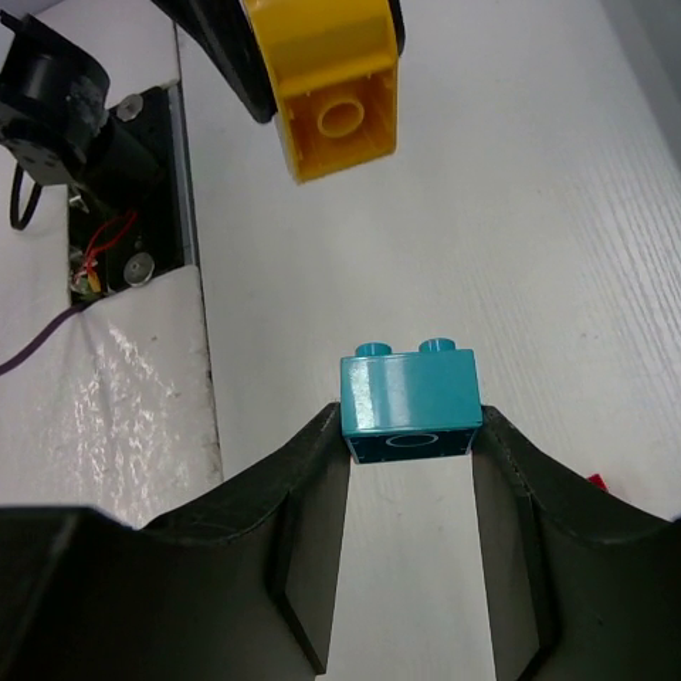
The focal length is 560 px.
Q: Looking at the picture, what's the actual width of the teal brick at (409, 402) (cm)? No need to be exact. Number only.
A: 3
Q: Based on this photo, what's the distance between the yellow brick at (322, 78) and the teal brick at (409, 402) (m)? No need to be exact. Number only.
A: 0.08
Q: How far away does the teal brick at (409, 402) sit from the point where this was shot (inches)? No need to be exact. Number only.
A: 5
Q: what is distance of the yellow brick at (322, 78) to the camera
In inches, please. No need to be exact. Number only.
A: 5
